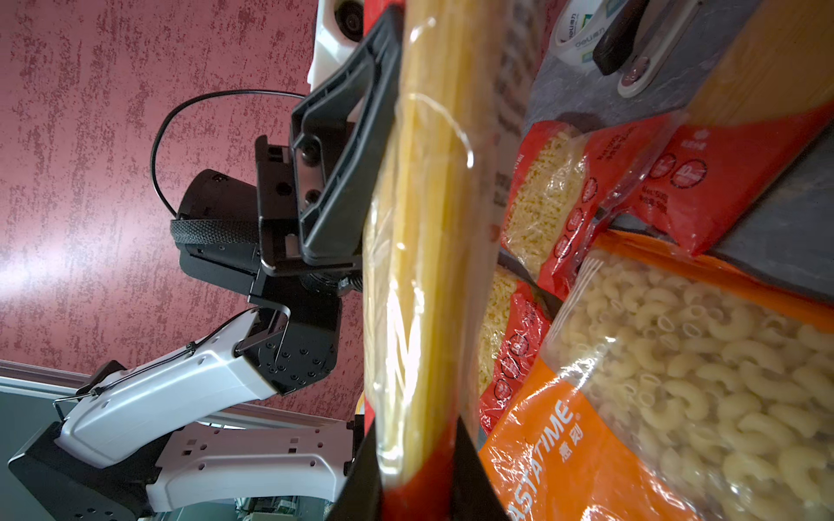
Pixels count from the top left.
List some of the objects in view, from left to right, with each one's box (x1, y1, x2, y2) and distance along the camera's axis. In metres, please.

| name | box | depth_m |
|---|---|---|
| red pasta bag | [479, 280, 550, 435] | 0.311 |
| white tape roll | [549, 0, 627, 70] | 0.416 |
| black and white tool | [593, 0, 703, 98] | 0.289 |

